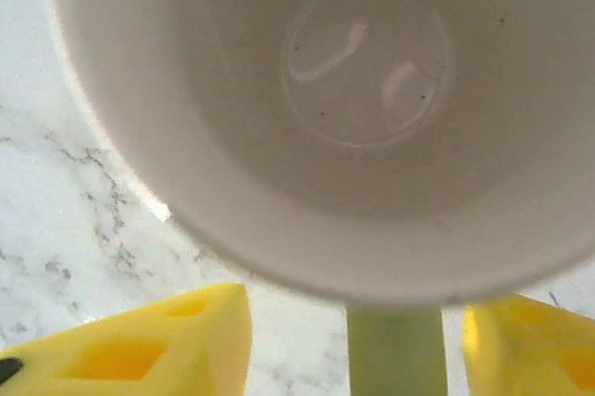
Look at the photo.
For the tool tip to get to the pale green mug at (369, 74), move it 0.00 metres to the right, 0.02 metres up and 0.06 metres forward.
